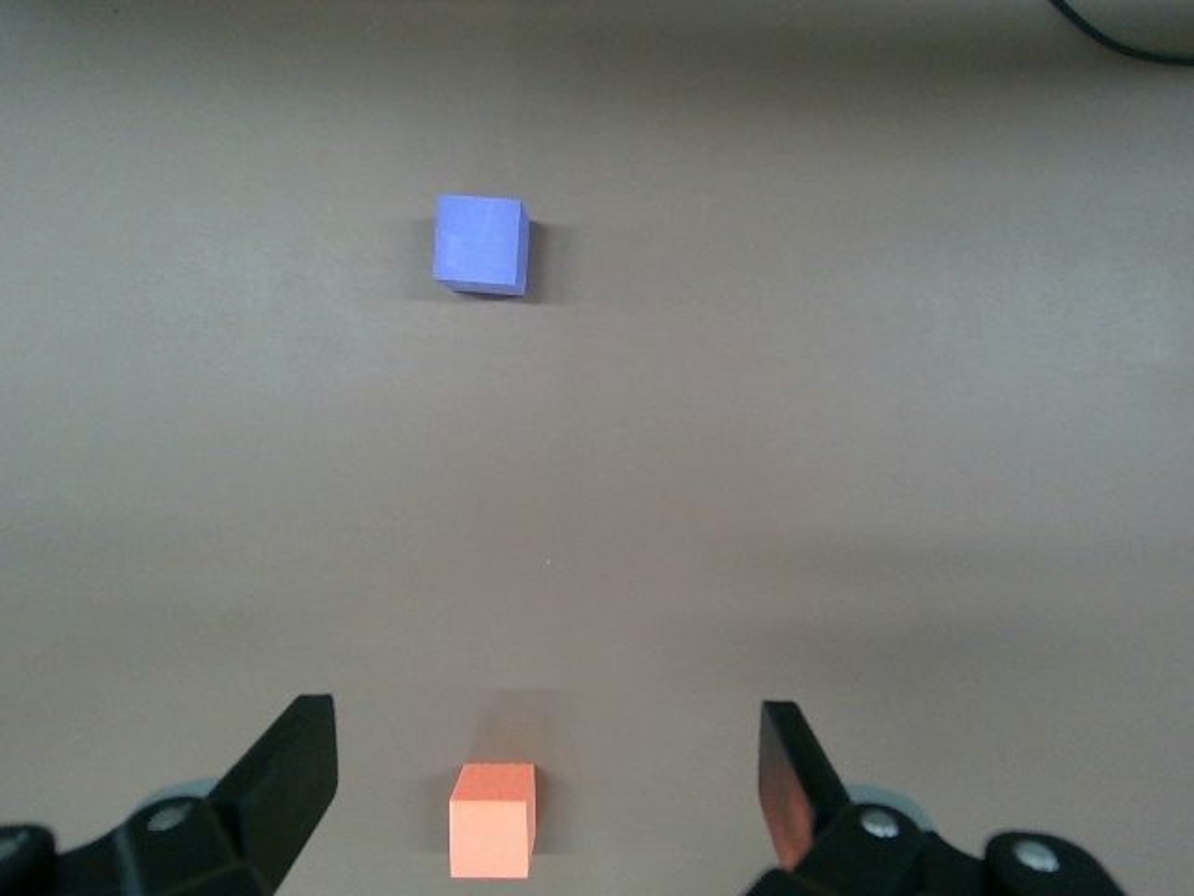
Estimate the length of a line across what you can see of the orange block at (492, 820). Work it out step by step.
Physical size ~ 6.8 cm
Edges: (448, 820), (536, 820)
Size in pixels = 536 - 448 = 88 px
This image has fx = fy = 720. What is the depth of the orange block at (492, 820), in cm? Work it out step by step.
Depth = focal length * physical size / size in pixels = 720 * 6.8 / 88 = 55.6 cm
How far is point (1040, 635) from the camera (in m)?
0.597
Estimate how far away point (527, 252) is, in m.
0.555
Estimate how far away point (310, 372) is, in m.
0.581
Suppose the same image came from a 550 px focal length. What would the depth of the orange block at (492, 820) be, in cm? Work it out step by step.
Depth = focal length * physical size / size in pixels = 550 * 6.8 / 88 = 42.5 cm
